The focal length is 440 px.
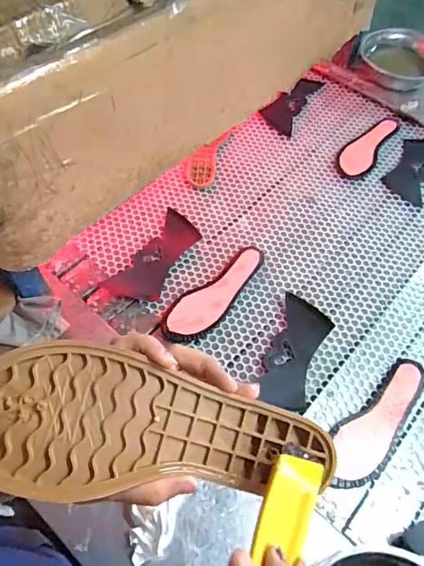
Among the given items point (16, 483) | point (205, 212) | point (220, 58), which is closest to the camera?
point (16, 483)

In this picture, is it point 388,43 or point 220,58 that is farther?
point 388,43

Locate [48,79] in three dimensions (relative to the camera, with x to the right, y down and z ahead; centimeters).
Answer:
(-17.9, -22.2, 48.5)

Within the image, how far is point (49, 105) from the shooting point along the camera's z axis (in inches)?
19.85

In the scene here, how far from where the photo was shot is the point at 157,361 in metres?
0.284

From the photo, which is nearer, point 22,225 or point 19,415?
point 19,415

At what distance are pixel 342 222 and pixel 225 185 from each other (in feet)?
0.821

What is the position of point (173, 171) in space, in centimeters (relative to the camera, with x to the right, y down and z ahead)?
(-7.9, -23.0, 91.8)

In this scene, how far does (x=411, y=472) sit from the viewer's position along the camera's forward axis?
2.075 ft

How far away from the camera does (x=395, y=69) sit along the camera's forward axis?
1.069m

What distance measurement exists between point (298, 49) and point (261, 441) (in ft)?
2.316

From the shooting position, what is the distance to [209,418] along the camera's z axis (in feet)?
0.967

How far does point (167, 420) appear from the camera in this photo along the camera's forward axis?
0.927 feet

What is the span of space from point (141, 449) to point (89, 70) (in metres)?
0.436

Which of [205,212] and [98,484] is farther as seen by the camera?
[205,212]

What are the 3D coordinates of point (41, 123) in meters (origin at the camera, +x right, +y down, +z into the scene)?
(-0.196, -0.183, 0.510)

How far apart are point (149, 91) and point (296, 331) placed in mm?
432

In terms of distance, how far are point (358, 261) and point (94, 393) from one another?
2.168 feet

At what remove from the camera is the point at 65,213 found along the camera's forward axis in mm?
619

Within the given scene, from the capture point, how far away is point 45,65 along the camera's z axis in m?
0.475

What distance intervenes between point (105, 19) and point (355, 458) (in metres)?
0.649

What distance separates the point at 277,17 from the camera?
0.692 metres

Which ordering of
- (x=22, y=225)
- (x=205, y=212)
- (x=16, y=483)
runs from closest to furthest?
1. (x=16, y=483)
2. (x=22, y=225)
3. (x=205, y=212)
